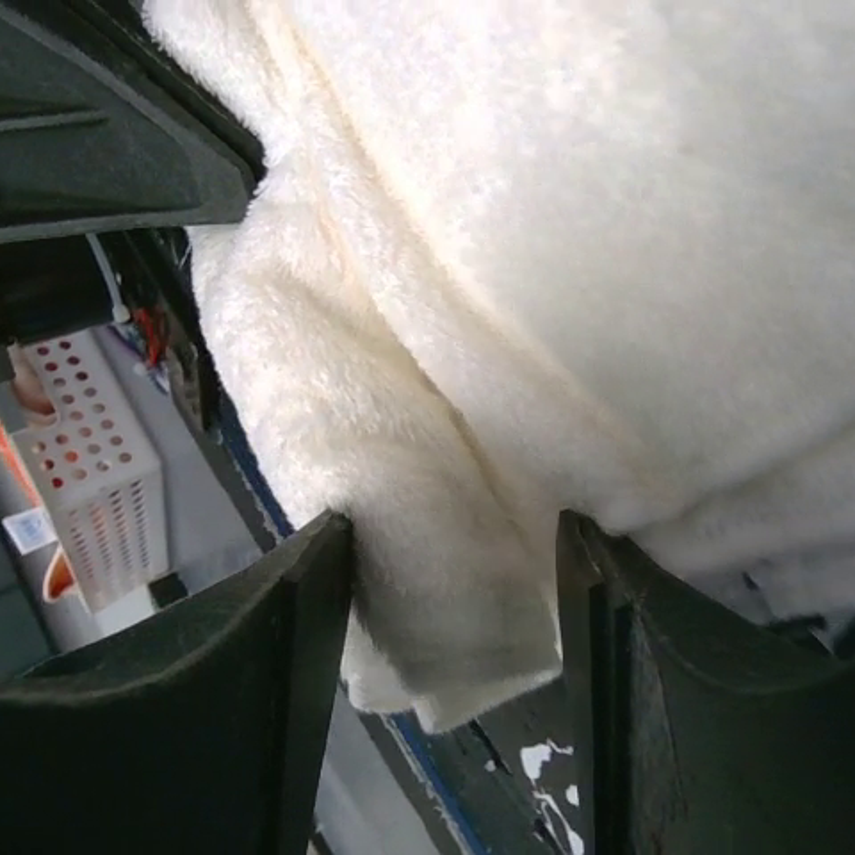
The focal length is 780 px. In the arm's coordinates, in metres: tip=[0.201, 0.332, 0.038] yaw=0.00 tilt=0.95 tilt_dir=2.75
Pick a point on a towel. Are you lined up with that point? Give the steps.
Towel: at (763, 276)
Going straight down, the gripper lands at: (457, 524)
Offset right in the picture ≈ 0.048 m
Offset up in the picture ≈ 0.062 m
Picture right, in the arm's axes = (cos(yaw), sin(yaw)) = (cos(0.00), sin(0.00)) = (1.000, 0.000)
Picture up, in the arm's axes = (-sin(yaw), cos(yaw)) = (0.000, 1.000)
Move = offset right × picture right + offset up × picture up = 0.048 × (1.000, 0.000) + 0.062 × (0.000, 1.000) = (0.048, 0.062) m
Target = tip + move = (0.201, 0.332) + (0.048, 0.062) = (0.249, 0.394) m
Distance to move = √(0.048² + 0.062²) = 0.078 m
Lined up (within 0.02 m)? 0.078 ≥ 0.02, so no
